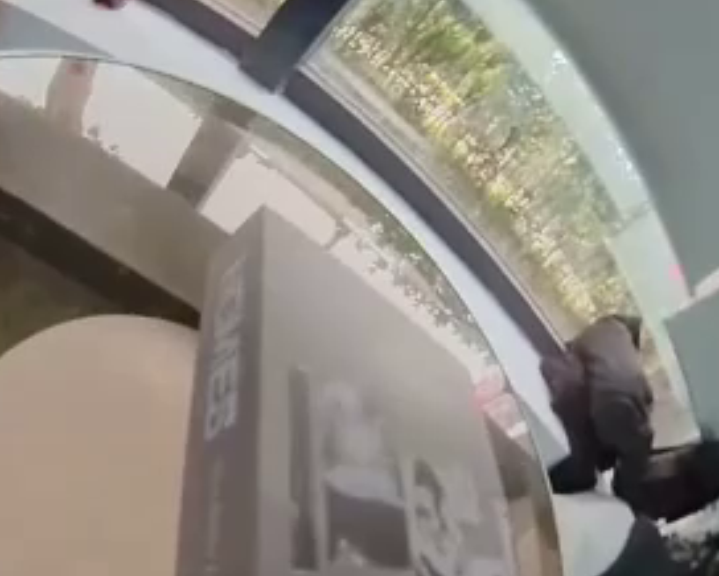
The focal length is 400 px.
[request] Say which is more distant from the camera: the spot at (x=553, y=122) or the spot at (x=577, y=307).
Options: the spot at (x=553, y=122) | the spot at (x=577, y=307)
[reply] the spot at (x=577, y=307)
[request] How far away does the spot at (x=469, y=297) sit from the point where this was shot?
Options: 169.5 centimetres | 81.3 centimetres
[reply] 81.3 centimetres
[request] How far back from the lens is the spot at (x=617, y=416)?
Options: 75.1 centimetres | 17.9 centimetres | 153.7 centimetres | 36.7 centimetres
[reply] 75.1 centimetres
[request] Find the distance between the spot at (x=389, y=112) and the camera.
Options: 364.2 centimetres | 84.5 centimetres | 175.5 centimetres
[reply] 84.5 centimetres
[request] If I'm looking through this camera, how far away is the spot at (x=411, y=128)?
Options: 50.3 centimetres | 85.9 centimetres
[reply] 85.9 centimetres
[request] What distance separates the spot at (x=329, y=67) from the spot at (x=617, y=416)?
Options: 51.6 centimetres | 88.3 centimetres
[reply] 88.3 centimetres
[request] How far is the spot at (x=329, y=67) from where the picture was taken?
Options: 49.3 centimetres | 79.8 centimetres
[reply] 79.8 centimetres
